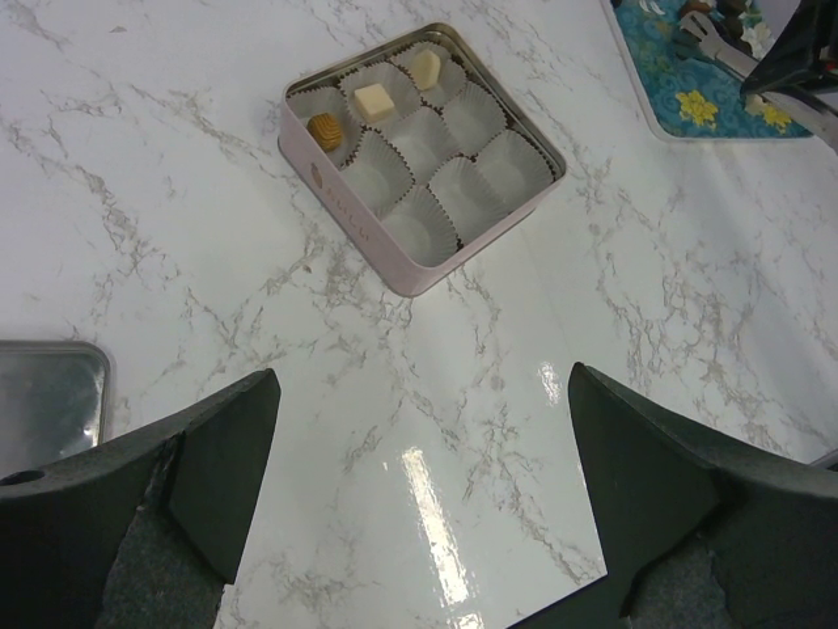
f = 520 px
Someone faces the lens and wants the pale yellowish square near (426, 66). Starting from the shallow metal lid, which way should they reach, their right or left?
(1) right
(2) left
Answer: (2) left
If something struck the shallow metal lid on its right as seen in the photo, would the shallow metal lid move toward the middle or the edge of the frame?
(1) the edge
(2) the middle
Answer: (1) the edge
